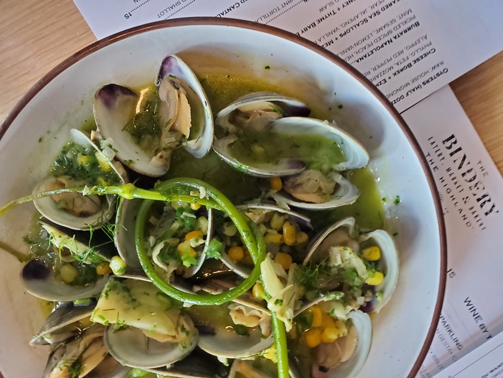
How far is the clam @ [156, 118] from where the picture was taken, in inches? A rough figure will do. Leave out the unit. 11
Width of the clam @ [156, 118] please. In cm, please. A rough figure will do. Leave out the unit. 6
